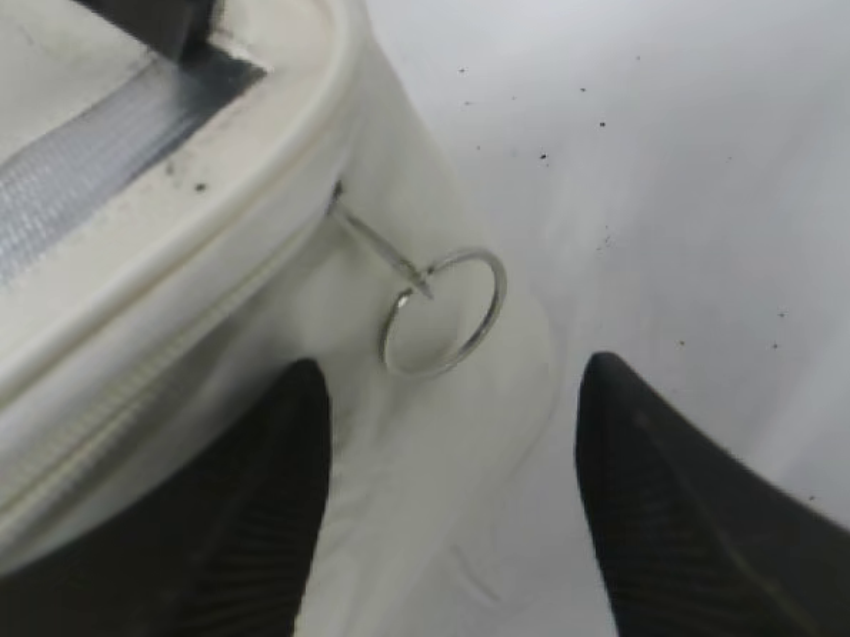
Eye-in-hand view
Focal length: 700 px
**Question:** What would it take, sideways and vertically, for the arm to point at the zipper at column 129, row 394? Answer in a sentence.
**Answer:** The move is 1.7 in to the left and 0.7 in up.

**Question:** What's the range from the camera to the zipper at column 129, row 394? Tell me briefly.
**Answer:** 3.7 in or so.

